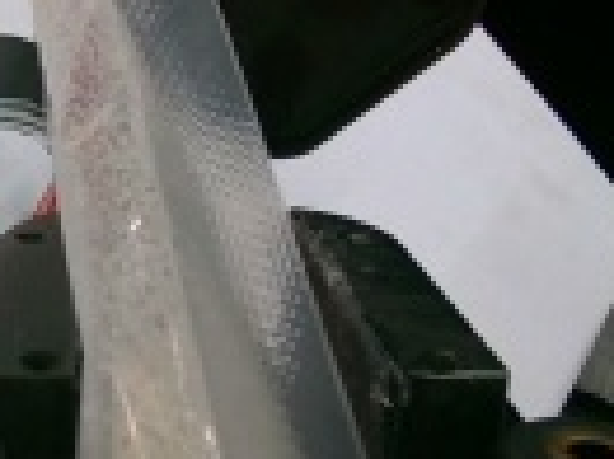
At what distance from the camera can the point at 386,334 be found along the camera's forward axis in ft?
0.288

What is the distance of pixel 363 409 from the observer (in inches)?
3.40

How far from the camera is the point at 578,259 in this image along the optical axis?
0.475 metres

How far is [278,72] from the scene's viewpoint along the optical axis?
226 millimetres

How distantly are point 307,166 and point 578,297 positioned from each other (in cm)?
14.5

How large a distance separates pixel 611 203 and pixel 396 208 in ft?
0.462

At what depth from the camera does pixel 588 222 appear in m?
0.490

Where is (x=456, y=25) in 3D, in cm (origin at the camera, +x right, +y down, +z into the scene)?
(2.8, -4.0, 21.3)

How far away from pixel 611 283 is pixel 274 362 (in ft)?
1.391

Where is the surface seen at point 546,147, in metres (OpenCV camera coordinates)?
(0.103, -0.036, 0.491)

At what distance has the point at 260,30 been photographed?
221 millimetres

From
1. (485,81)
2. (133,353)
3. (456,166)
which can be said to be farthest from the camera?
(485,81)

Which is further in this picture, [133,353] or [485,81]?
[485,81]

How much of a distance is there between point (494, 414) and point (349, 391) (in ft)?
0.040

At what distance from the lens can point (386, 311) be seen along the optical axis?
0.091m

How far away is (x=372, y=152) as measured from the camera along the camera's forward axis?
0.418 meters

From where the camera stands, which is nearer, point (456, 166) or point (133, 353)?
point (133, 353)
